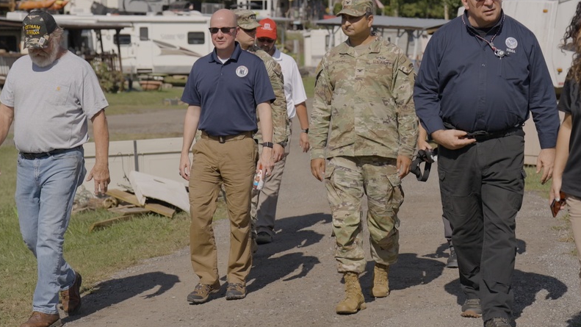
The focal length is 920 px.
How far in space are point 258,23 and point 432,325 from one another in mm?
3772

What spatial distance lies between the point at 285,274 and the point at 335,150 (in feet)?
5.00

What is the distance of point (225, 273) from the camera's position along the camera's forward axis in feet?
24.9

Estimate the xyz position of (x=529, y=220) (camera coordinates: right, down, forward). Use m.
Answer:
(2.42, 0.58, 9.25)

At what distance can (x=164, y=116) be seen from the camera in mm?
25547

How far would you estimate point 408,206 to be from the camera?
10.5 m

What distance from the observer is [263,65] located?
679cm

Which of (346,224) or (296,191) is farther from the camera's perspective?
(296,191)

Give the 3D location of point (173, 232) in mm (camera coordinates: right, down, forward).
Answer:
(-1187, 702, 9381)

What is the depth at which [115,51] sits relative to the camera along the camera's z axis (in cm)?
4233

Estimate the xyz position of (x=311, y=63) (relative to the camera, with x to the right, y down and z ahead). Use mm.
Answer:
(1138, -5339, 49042)

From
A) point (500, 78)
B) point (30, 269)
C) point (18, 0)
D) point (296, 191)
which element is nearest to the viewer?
point (500, 78)

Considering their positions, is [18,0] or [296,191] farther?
[18,0]

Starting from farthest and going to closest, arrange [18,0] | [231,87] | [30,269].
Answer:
1. [18,0]
2. [30,269]
3. [231,87]

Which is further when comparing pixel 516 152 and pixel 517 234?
pixel 517 234

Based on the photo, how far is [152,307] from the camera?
6568 mm

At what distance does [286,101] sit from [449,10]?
58.2 meters

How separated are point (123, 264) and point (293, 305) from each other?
2266mm

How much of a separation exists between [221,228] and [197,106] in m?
2.97

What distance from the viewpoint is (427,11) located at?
253ft

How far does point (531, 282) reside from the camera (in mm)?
6681

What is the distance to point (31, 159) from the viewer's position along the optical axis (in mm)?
6135

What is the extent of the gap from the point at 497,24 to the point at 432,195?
5.83m
